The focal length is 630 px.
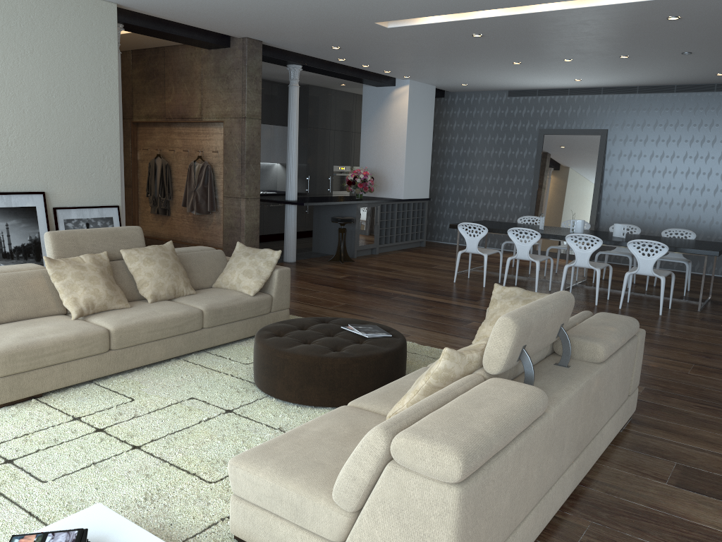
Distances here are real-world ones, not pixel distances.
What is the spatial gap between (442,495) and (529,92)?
1075 cm

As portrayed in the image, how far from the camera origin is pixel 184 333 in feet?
15.4

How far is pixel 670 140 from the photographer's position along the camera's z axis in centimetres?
1020

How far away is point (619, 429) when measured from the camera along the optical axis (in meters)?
3.62

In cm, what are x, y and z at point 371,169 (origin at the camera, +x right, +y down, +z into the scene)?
(20, -186, 1147)

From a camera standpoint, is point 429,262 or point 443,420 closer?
point 443,420

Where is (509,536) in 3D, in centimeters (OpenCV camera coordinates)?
(54, 97, 228)

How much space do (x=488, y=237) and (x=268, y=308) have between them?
7.67 metres

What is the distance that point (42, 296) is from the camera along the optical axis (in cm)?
433

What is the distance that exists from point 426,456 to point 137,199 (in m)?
8.52

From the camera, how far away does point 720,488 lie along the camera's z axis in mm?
3134

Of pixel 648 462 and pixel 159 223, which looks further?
pixel 159 223

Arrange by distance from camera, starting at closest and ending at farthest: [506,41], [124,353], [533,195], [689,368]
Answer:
[124,353], [689,368], [506,41], [533,195]

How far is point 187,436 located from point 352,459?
1.64m

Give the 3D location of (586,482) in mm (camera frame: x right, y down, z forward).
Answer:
(1134, 1060, 3139)

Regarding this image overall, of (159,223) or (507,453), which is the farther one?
(159,223)

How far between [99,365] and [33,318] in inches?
23.9

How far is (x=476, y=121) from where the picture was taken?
1211 cm

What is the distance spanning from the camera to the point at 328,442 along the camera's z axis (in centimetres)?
257

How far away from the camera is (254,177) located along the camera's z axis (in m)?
8.11

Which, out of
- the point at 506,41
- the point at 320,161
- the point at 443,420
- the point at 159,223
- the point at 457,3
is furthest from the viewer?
the point at 320,161

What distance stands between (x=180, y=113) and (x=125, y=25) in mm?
1846

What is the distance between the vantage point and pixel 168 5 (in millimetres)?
6257
